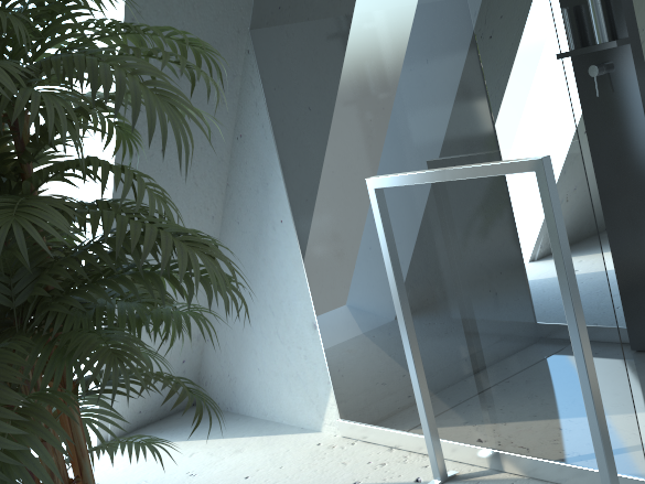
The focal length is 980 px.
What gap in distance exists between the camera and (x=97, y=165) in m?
1.68

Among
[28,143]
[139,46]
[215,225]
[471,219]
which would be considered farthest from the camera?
[215,225]

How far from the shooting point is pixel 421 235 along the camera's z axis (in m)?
2.70

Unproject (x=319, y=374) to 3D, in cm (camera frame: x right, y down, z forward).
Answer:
(-1, 44, 330)

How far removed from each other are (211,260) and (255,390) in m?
2.22

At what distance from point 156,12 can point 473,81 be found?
1016 millimetres

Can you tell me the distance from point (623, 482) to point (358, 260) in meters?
1.01

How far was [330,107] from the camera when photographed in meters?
2.87

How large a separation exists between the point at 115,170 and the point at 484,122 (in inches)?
41.3

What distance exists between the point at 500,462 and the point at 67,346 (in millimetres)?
1420

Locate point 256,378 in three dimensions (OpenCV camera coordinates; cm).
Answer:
(-24, 50, 365)

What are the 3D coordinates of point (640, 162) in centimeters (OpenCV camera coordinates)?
(105, -26, 317)

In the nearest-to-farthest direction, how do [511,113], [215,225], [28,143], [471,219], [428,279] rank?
[28,143] < [511,113] < [471,219] < [428,279] < [215,225]

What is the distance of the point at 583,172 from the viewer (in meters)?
2.19

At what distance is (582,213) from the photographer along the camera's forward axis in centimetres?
222

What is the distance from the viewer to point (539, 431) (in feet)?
8.31

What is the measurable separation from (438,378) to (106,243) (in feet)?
4.72

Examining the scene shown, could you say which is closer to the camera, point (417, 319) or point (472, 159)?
point (472, 159)

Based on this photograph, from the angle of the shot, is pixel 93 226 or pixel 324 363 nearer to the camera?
pixel 93 226

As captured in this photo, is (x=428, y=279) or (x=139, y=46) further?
(x=428, y=279)

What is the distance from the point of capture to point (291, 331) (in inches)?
133

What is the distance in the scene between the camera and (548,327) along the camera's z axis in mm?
2407

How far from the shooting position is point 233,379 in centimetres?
380
